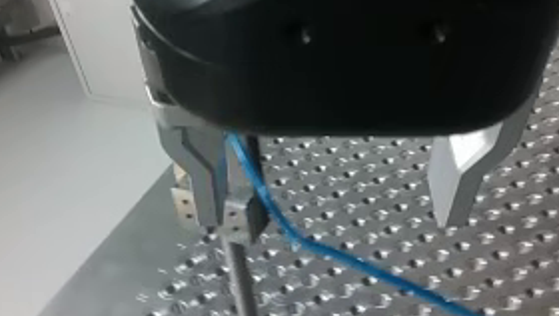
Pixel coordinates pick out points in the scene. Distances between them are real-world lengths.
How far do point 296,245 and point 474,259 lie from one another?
9.9cm

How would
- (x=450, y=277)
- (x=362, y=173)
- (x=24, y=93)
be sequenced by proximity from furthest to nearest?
(x=24, y=93) > (x=362, y=173) > (x=450, y=277)

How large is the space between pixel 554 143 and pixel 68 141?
150.7 centimetres

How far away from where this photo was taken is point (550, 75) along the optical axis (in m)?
0.460

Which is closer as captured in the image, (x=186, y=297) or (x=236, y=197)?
(x=236, y=197)

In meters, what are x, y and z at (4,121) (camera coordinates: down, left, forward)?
(-0.109, 0.815, 1.817)

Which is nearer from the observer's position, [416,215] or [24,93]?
[416,215]

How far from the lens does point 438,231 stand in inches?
13.72

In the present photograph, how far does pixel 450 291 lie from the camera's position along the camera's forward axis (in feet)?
1.034

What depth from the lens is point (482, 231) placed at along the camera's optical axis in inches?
13.59

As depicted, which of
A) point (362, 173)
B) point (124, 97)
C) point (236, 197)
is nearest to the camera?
point (236, 197)

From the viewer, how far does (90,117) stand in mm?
1760

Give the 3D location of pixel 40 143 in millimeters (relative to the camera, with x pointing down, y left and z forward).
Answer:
(-42, 666, 1705)

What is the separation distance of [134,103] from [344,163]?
4.685 ft

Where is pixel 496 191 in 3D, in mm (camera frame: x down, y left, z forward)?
(20, -133, 371)

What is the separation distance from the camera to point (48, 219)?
4.833ft

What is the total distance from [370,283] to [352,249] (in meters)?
0.025

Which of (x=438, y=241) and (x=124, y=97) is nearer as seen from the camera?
(x=438, y=241)

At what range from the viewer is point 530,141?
0.403 m

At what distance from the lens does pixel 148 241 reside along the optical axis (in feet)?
1.207

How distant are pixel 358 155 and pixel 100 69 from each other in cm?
143.8

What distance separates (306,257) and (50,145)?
59.04 inches

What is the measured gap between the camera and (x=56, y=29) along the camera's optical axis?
2.002 meters
